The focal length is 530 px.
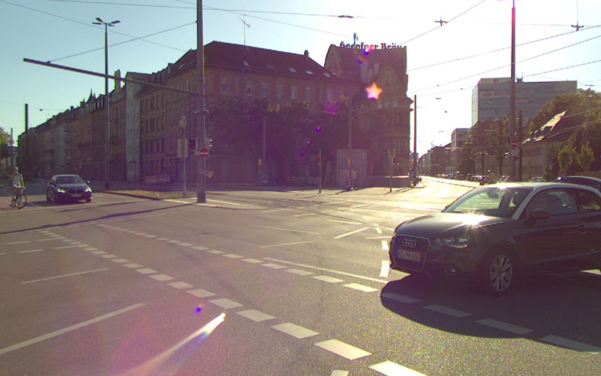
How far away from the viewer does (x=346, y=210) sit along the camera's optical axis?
68.3 ft

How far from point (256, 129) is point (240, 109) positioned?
311 cm

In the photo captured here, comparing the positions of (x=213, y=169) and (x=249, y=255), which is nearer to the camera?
(x=249, y=255)

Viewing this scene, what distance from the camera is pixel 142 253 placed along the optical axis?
1009 centimetres

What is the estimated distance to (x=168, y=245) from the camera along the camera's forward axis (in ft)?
36.7

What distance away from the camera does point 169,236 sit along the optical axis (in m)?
12.7

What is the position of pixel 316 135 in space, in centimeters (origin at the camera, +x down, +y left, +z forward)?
(-673, -212, 7079)

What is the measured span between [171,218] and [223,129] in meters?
55.3

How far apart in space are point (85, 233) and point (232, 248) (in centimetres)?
525

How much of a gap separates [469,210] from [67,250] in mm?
7774

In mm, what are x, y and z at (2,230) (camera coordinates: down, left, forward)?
(1164, 8440, 14740)

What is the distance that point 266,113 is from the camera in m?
61.8

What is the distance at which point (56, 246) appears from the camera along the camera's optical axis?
1112cm

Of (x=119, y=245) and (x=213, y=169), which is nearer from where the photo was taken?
(x=119, y=245)

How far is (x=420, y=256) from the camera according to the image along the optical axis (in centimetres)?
722

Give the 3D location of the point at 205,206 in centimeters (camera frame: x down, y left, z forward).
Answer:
(75, 404, 2225)

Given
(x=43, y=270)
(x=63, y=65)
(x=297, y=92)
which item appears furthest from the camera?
(x=297, y=92)

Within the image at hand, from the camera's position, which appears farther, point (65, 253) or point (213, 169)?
point (213, 169)

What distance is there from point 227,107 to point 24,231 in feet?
168

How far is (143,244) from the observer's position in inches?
446

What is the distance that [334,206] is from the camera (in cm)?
2335

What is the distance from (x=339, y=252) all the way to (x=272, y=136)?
5630cm

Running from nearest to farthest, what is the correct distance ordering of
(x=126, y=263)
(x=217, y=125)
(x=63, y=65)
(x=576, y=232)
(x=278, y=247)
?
(x=576, y=232)
(x=126, y=263)
(x=278, y=247)
(x=63, y=65)
(x=217, y=125)
